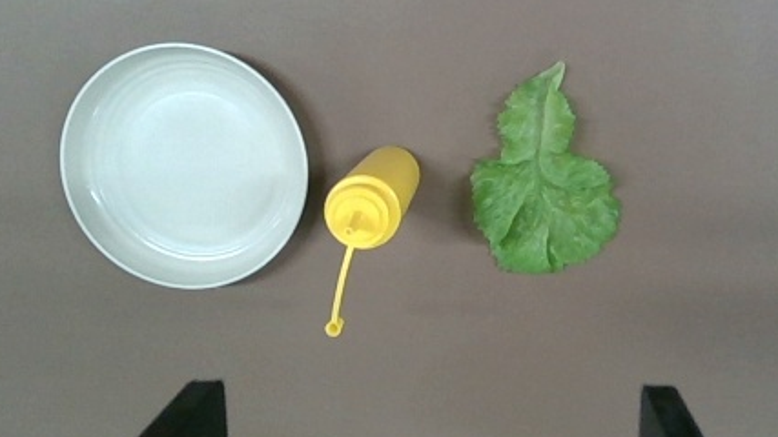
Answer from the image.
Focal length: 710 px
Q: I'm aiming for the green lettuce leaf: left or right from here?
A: right
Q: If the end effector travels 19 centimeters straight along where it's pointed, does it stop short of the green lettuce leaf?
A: Yes.
